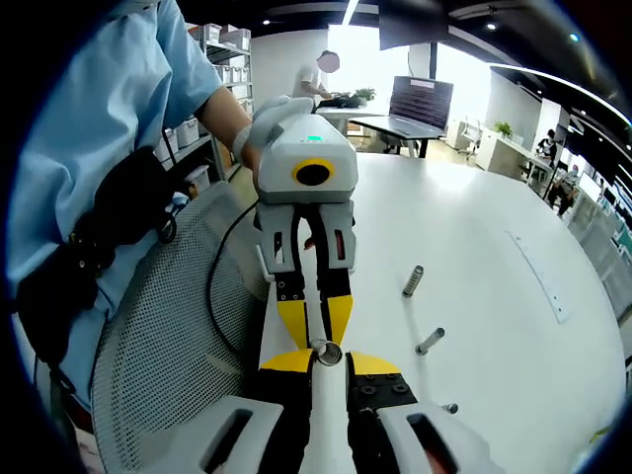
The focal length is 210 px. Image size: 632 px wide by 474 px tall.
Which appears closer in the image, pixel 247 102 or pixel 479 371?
pixel 479 371

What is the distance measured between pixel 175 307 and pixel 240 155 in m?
0.192

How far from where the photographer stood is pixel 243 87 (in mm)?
2815

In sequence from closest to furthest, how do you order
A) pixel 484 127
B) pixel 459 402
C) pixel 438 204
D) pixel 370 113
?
pixel 459 402
pixel 438 204
pixel 370 113
pixel 484 127

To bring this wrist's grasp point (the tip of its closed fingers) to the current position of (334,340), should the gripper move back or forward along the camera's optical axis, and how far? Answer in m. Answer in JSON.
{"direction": "forward", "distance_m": 0.027}

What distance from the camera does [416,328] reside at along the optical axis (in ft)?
0.827

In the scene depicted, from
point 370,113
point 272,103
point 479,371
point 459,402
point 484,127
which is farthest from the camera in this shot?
point 484,127

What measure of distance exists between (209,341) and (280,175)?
21.0cm

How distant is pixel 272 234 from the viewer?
0.165 m

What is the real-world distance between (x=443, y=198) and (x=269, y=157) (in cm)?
52.4

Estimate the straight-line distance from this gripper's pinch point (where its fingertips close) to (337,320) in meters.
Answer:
0.032

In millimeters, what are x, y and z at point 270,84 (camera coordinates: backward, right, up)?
(-2974, -1066, 3212)

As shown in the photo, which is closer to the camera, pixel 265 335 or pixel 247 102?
pixel 265 335

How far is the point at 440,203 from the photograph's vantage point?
0.473m

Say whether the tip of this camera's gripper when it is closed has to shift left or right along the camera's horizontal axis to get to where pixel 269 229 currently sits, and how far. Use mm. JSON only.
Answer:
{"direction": "left", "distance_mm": 50}

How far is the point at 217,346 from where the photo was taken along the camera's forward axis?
21.8 cm

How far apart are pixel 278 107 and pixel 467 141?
4.671m

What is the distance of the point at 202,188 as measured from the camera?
67.09 inches

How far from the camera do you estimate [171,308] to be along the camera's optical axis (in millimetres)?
182

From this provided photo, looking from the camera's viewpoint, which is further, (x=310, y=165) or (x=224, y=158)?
(x=224, y=158)

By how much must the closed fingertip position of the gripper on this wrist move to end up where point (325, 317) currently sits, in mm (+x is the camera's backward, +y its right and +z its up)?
(-37, -4, 9)

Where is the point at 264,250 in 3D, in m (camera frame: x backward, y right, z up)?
(-0.161, -0.048, 0.001)

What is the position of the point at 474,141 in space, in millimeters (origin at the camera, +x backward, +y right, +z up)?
(-2802, 2803, 2070)

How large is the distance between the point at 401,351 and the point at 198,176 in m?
2.049

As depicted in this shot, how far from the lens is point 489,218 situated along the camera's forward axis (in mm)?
438

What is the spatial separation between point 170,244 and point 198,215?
6.2 centimetres

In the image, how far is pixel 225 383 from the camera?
198mm
